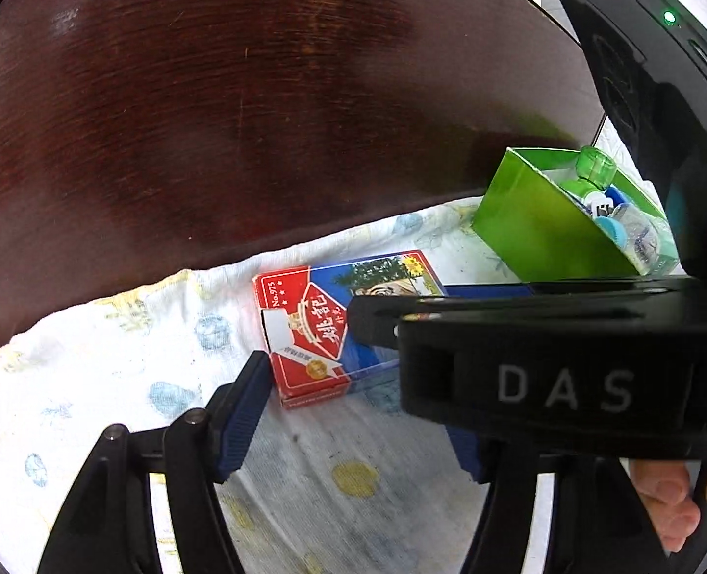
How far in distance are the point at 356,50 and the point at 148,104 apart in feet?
0.246

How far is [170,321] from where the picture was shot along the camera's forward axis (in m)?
0.119

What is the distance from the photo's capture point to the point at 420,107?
12.1 centimetres

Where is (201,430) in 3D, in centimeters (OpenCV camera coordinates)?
(-4.0, 3.8, 6.5)

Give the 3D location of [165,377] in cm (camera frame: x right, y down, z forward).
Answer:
(-8.2, 4.0, 10.9)

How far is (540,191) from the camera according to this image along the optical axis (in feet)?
0.489

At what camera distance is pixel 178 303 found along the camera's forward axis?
117 millimetres

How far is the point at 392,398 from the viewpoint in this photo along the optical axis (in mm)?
125

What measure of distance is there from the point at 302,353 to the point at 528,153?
0.654ft

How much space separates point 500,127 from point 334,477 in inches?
8.53

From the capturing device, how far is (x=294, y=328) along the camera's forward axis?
0.382 feet

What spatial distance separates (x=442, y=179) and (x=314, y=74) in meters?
0.110

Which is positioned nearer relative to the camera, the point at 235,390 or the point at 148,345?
the point at 235,390

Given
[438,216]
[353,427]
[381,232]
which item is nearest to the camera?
[353,427]

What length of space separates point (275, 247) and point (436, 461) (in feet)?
0.402

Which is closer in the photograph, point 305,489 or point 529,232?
point 305,489

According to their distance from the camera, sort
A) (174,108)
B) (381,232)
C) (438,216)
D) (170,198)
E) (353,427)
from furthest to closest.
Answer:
1. (438,216)
2. (381,232)
3. (353,427)
4. (170,198)
5. (174,108)

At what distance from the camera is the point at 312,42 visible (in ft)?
0.249

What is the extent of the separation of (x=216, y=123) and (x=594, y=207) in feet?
0.951

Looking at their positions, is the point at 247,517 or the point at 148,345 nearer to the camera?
the point at 247,517

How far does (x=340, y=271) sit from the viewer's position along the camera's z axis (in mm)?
134

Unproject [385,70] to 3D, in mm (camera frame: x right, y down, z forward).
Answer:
(13, -87, 97)

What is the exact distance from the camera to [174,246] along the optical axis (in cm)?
10.7
